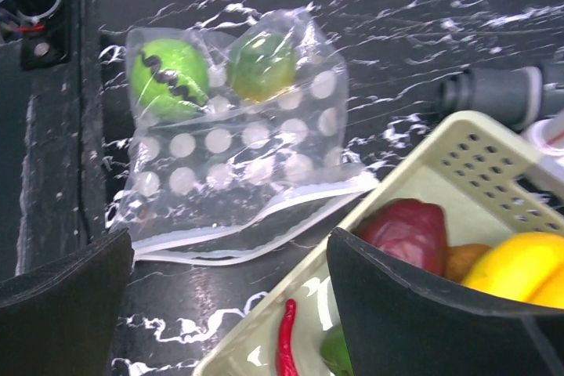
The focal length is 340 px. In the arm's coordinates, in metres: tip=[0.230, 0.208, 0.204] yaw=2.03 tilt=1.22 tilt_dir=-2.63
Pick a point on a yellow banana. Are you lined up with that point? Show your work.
Yellow banana: at (507, 274)
Going straight down, the gripper lands at: (253, 274)
Gap right in the image ≈ 0.178 m
Gap up in the image ≈ -0.013 m
Image right, in the arm's axes = (cos(yaw), sin(yaw)) = (cos(2.03), sin(2.03)) = (-0.443, 0.896)
Image up, in the arm's axes = (-sin(yaw), cos(yaw)) = (-0.896, -0.443)
Move = gap right · image right + gap up · image up = 0.178 · (-0.443, 0.896) + (-0.013) · (-0.896, -0.443) = (-0.067, 0.165) m
Goal = tip + move = (0.230, 0.208) + (-0.067, 0.165) = (0.163, 0.373) m
Length of the move = √((-0.067)² + 0.165²) = 0.178 m
Lined up (within 0.02 m)? 0.178 ≥ 0.02, so no
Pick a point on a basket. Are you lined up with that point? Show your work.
Basket: at (461, 168)
Going straight down, the gripper lands at: (253, 274)
Gap right in the image ≈ 0.189 m
Gap up in the image ≈ 0.082 m
Image right, in the arm's axes = (cos(yaw), sin(yaw)) = (cos(2.03), sin(2.03)) = (-0.443, 0.896)
Image up, in the arm's axes = (-sin(yaw), cos(yaw)) = (-0.896, -0.443)
Move = gap right · image right + gap up · image up = 0.189 · (-0.443, 0.896) + 0.082 · (-0.896, -0.443) = (-0.157, 0.133) m
Goal = tip + move = (0.230, 0.208) + (-0.157, 0.133) = (0.073, 0.341) m
Length of the move = √((-0.157)² + 0.133²) = 0.206 m
Lined up (within 0.02 m)? 0.206 ≥ 0.02, so no
